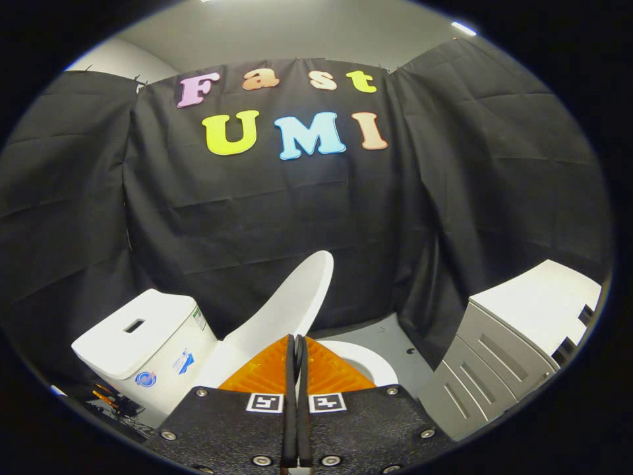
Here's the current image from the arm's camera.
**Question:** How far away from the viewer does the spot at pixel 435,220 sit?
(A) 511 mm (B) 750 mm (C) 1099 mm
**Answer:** C

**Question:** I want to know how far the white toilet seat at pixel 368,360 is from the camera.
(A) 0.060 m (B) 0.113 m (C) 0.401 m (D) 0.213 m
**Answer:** C

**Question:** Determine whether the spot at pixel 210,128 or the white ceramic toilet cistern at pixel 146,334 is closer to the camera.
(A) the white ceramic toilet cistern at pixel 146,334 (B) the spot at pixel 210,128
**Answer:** A

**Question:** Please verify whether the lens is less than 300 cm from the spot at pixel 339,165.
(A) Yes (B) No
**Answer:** A

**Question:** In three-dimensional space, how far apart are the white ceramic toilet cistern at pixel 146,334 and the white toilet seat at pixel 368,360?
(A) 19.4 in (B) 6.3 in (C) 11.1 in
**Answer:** A

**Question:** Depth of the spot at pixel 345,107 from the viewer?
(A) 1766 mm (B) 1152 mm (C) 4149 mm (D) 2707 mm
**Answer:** B

